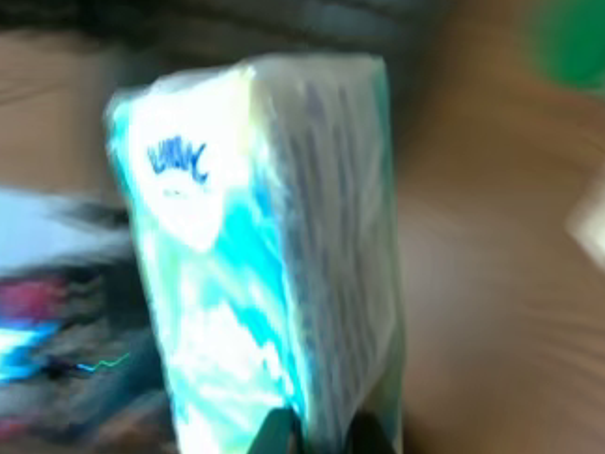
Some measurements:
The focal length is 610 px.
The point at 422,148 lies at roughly 22.7 in from the camera.
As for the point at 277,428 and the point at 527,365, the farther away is the point at 527,365.
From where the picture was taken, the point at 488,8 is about 20.0 in away.
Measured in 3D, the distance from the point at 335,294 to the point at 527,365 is 15.3 in.
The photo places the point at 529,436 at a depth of 17.0 in.
